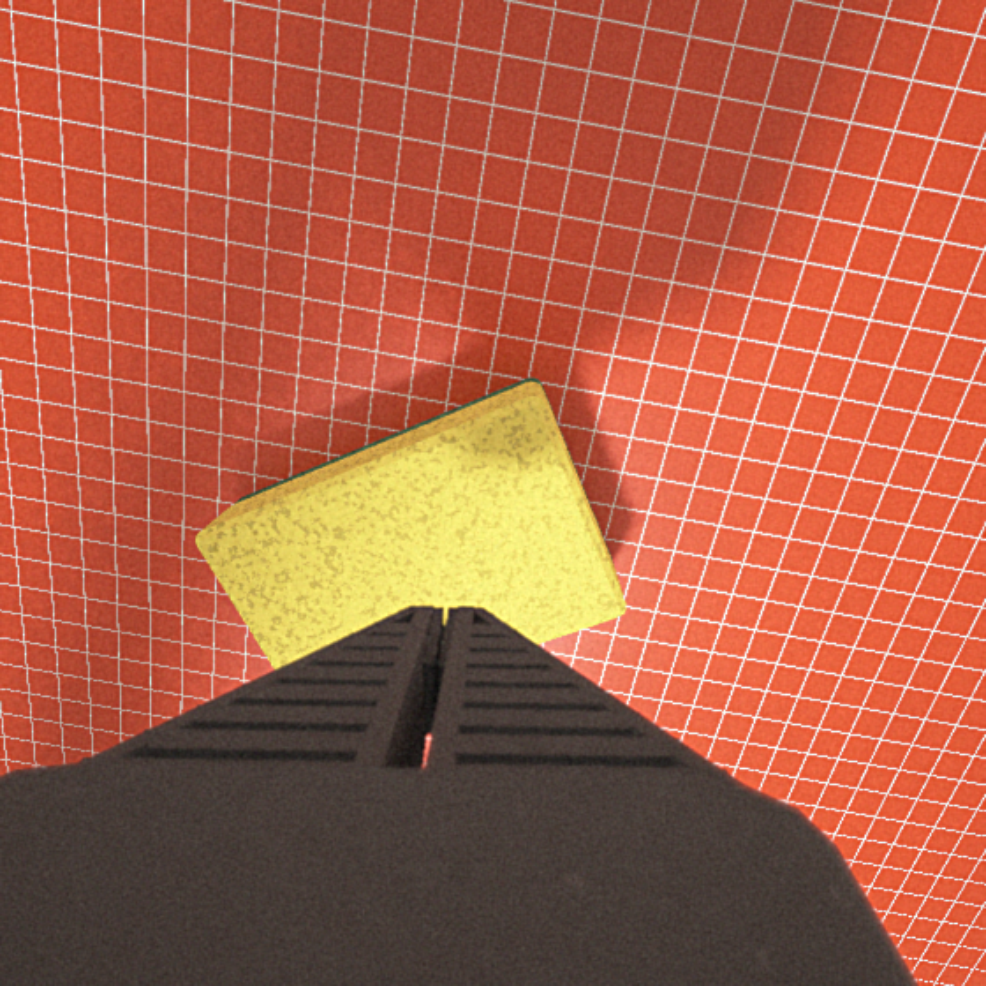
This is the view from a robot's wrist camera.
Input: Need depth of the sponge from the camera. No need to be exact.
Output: Approximately 17 cm
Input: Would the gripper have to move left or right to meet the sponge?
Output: Left
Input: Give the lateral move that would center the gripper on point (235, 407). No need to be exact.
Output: Left 7 cm
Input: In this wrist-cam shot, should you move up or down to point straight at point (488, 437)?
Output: Up
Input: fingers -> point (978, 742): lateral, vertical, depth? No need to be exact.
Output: Right 18 cm / down 9 cm / forward 7 cm
